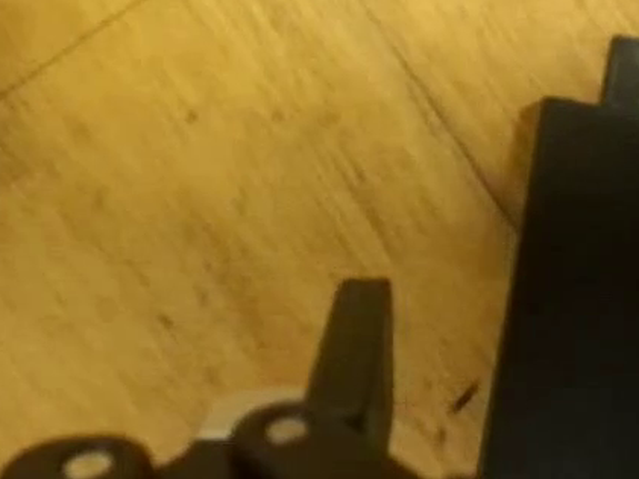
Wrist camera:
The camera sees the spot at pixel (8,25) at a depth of 198 mm.
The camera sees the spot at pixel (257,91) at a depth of 194 mm.
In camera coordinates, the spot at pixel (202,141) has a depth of 196 mm.
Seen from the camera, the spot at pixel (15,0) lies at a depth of 197 mm.
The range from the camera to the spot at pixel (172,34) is 194 mm.
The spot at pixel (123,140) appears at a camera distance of 198 mm.
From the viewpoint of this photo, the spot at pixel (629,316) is 180 mm away.
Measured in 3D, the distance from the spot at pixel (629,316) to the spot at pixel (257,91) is 74 mm.
